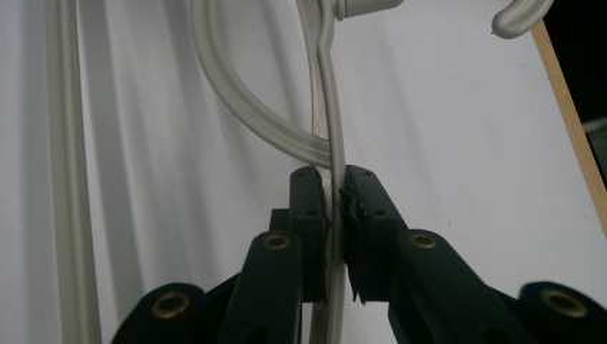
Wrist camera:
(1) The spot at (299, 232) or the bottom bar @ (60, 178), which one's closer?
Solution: The spot at (299, 232), it seems.
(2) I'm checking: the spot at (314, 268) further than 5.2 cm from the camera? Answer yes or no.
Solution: Yes
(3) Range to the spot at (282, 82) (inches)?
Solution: The camera is 7.5 in from the spot at (282, 82).
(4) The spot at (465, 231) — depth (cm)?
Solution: Estimated at 23.4 cm.
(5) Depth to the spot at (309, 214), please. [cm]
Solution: 8.0 cm from the camera.
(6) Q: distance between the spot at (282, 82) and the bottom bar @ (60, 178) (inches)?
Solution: Estimated: 5.0 in.
